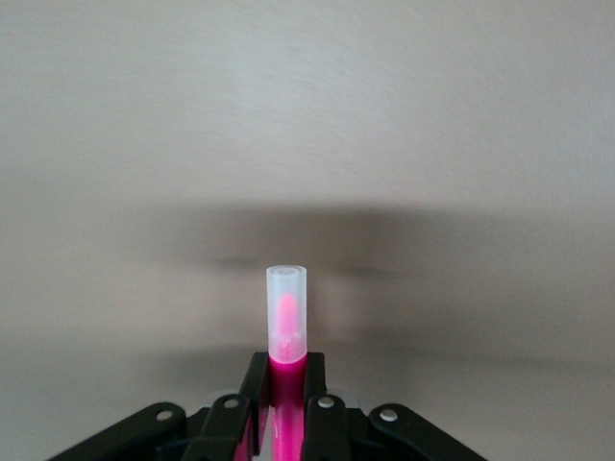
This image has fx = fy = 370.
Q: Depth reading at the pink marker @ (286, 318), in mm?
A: around 143 millimetres
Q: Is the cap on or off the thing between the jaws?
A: The cap is on.
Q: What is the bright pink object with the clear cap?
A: It looks like a pink highlighter or marker.
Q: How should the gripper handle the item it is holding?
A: Keep a gentle, steady grip on the barrel and avoid pulling on the cap so it doesn't come off.
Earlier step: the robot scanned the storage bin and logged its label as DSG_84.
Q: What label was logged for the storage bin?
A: DSG_84
